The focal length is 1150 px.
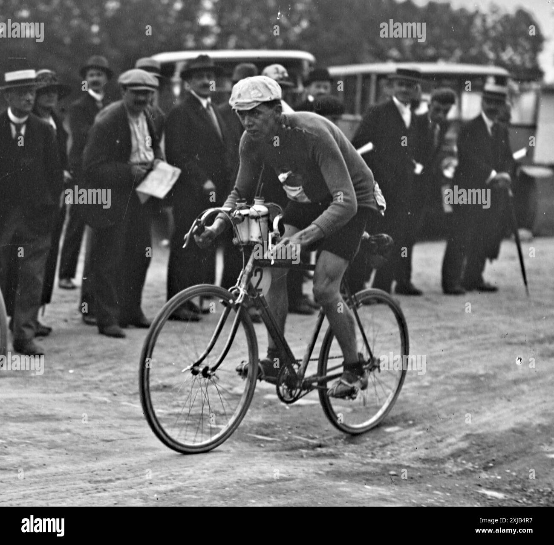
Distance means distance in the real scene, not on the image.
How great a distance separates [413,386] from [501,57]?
2208cm

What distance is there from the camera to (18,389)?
685 centimetres

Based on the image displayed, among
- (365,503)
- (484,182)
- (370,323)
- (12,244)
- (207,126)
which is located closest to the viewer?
(365,503)

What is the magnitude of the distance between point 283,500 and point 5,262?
4.03 m

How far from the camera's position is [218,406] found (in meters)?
5.86

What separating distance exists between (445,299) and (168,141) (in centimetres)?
342

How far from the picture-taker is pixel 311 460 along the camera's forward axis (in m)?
5.70

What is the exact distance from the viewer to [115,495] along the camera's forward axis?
4852 millimetres

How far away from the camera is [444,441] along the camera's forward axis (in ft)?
20.4

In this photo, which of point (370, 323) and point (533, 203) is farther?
point (533, 203)

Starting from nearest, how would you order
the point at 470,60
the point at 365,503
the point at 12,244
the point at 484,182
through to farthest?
the point at 365,503 → the point at 12,244 → the point at 484,182 → the point at 470,60

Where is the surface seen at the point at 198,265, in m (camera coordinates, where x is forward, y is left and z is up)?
(9.88, 0.67, 0.06)

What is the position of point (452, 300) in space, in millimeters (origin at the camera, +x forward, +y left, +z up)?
(11289, -1728, -274)

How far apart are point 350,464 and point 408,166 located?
5.48 meters

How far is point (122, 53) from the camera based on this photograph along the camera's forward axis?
25844 mm

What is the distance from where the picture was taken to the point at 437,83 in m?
17.7

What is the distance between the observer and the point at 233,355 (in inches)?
225

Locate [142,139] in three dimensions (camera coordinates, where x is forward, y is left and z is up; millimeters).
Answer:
(9133, 1073, 1059)

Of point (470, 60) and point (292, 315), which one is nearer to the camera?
point (292, 315)

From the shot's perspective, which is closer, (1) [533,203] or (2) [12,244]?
(2) [12,244]

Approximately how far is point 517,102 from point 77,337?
12.1m

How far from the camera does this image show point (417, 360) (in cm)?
826
